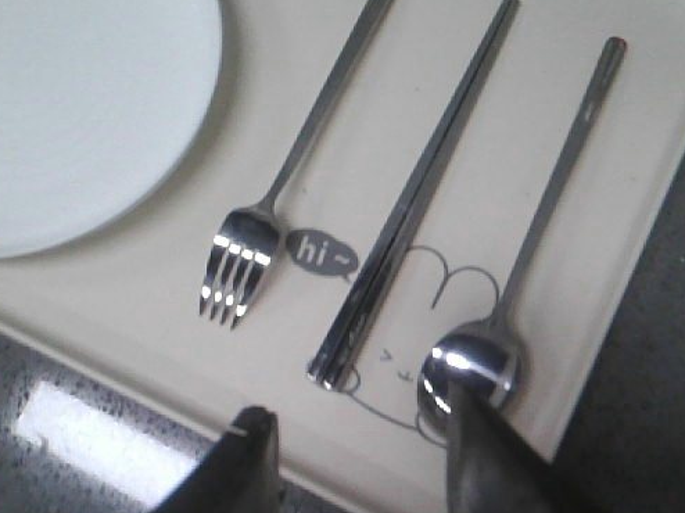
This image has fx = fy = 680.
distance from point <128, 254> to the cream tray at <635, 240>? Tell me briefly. Best guess: 20 centimeters.
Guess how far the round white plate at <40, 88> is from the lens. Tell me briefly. Approximately 30 centimeters.
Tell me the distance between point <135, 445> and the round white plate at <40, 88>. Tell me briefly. Approximately 16 centimeters.
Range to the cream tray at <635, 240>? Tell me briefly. Somewhere near 27 centimeters.
